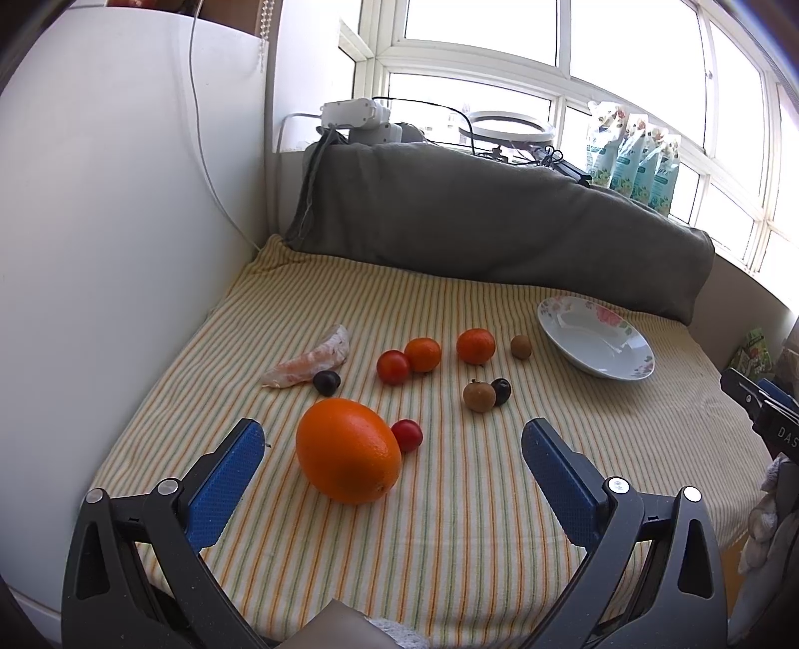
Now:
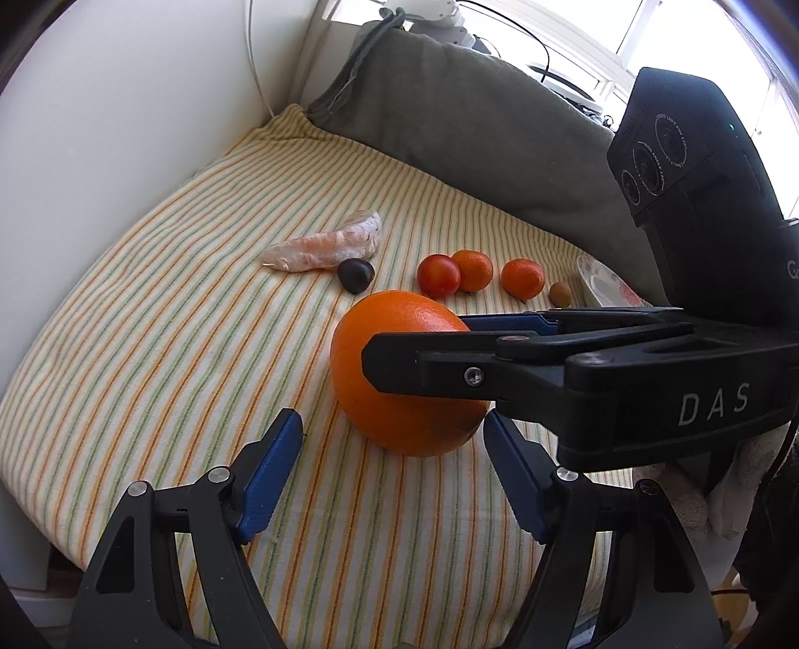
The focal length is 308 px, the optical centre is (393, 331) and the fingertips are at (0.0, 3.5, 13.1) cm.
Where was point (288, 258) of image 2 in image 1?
[277, 379]
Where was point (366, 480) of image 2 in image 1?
[329, 521]
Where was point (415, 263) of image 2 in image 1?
[377, 359]
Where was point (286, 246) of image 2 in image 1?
[275, 371]
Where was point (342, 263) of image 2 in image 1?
[315, 376]
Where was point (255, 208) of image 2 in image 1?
[256, 340]
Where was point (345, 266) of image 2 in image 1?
[317, 378]
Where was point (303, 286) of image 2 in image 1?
[291, 397]
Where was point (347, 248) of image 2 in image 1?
[318, 363]
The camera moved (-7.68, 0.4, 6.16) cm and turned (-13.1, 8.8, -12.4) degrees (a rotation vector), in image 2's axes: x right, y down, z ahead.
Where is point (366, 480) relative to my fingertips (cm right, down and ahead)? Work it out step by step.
Match in image 1: (329, 521)
Lens distortion: too large to triangulate
Estimated depth ≈ 11.7 cm
Right of the camera ≈ -1.1 cm
Down from the camera ≈ 6.2 cm
From the fingertips = (right, down, depth) - fingertips = (-1.1, 6.2, 11.7) - (0.0, 3.5, 13.1) = (-1.1, 2.7, -1.4) cm
Would the fingertips close on that exact spot? no
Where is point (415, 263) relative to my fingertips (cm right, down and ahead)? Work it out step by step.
Match in image 1: (377, 359)
Lens distortion: small
Corrected for the turn = (377, 359) rotated by (13.1, -8.8, 12.4) degrees = (331, 279)
Shift in x = 331 - 415 = -84 px
Pixels from centre = 331 - 393 = -62 px
Depth = (focal length * move right - pixels from centre * move ahead) / shift = (308 * (-7.68) - (-62) * 6.16) / (-84) = (-2365.44 - (-381.92)) / (-84) = -1983.52 / (-84) = 23.6 cm
Right of the camera = (x - centre x) * depth / focal length = (415 - 393) * 23.6 / 308 = 1.7 cm
Down from the camera = (y - centre y) * depth / focal length = (263 - 331) * 23.6 / 308 = -5.2 cm
From the fingertips = (right, down, depth) - fingertips = (1.7, -5.2, 23.6) - (0.0, 3.5, 13.1) = (1.7, -8.7, 10.5) cm
Would the fingertips close on that exact spot? no
